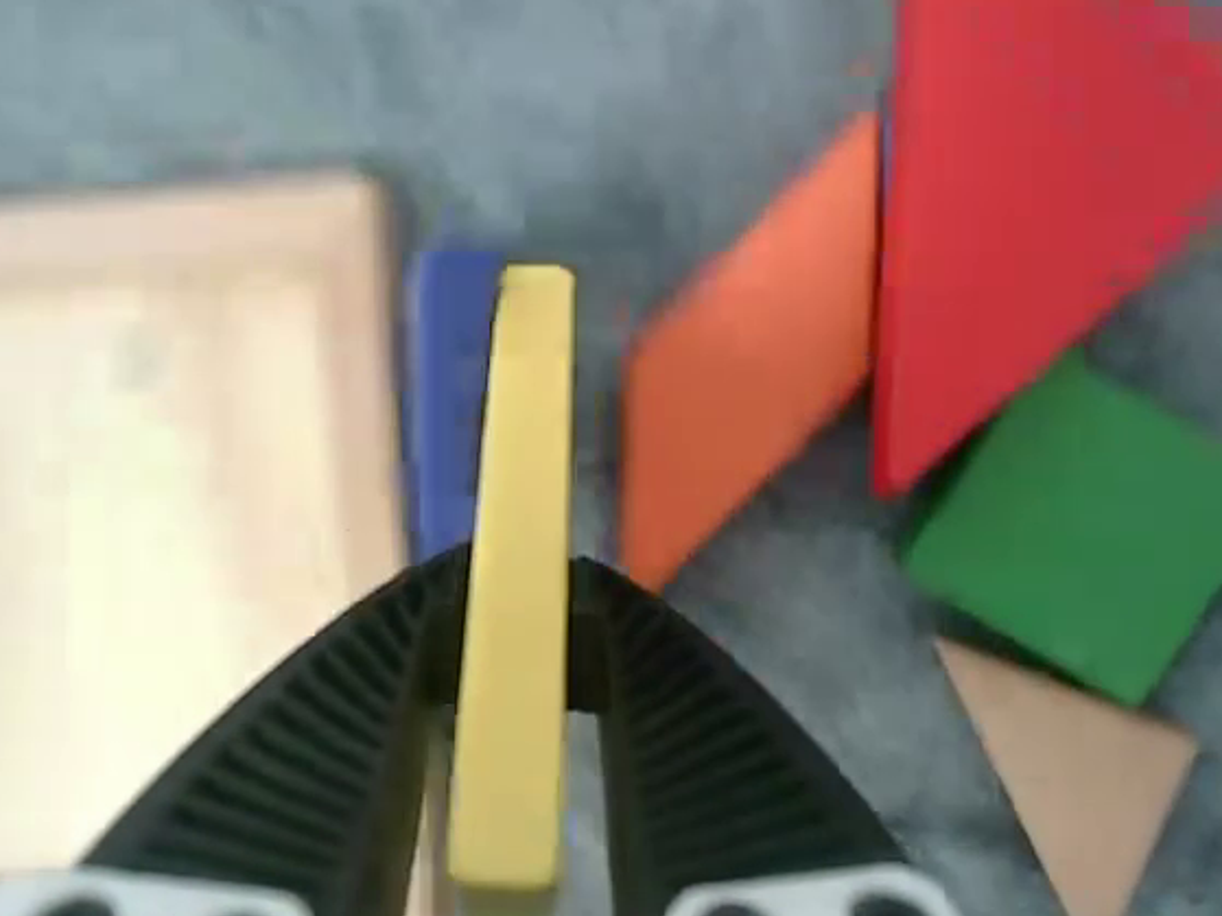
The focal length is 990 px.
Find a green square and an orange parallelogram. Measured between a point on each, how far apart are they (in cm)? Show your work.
Green square: at (1087, 525), depth ≈ 13.7 cm
Orange parallelogram: at (746, 383), depth ≈ 14.1 cm
Gap in the image plane ≈ 5.0 cm
Depth gap = 14.1 − 13.7 = 0.4 cm
Straight-line distance = √(gap in the image plane² + depth gap²) = √(5.0² + 0.4²) = 5.0 cm
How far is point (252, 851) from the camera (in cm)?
8.1
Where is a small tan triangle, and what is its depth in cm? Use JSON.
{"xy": [1074, 766], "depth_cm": 13.8}
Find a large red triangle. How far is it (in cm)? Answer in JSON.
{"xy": [1019, 165], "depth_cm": 13.2}
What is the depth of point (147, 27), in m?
0.167
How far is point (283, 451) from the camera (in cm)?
16.1
